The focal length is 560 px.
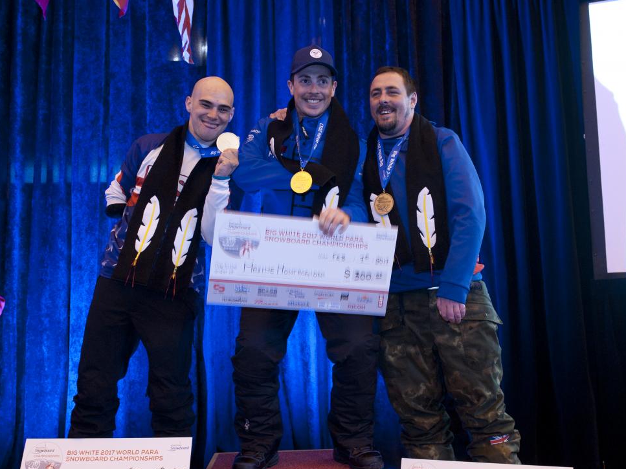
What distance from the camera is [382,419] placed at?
3193 mm

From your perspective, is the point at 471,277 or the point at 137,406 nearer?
the point at 471,277

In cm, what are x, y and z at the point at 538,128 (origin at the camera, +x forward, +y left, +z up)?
(329, -134, 63)

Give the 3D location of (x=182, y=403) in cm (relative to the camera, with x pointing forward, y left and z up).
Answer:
(233, 55, -70)

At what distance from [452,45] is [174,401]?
2627 mm

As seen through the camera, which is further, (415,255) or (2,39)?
(2,39)

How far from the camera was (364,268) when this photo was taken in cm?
212

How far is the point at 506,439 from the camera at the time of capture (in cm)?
212

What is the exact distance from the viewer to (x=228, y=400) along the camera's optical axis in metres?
3.25

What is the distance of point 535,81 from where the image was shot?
3320 millimetres

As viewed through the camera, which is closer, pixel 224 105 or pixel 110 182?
pixel 224 105

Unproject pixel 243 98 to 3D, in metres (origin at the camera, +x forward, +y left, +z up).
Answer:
(3.40, 0.43, 0.83)

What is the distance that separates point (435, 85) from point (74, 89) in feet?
7.23

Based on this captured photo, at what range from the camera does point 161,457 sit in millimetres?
1898

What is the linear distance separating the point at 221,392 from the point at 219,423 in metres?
0.17

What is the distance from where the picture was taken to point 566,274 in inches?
124

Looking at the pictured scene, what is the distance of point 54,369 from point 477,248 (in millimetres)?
2495

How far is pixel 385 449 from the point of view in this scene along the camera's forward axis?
3175 mm

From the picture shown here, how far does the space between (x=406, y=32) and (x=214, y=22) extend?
3.91ft

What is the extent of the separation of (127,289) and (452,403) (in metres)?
1.90

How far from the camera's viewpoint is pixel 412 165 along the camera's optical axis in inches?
91.8
